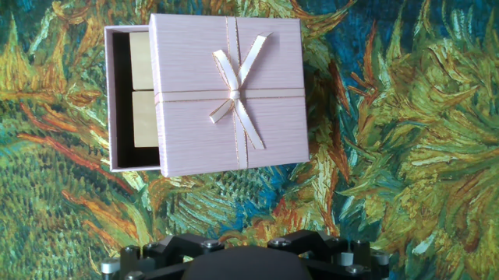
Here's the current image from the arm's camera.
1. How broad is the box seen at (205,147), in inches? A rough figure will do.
I'd estimate 8 in.
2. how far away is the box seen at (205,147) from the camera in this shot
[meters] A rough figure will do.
Estimated at 0.33 m.
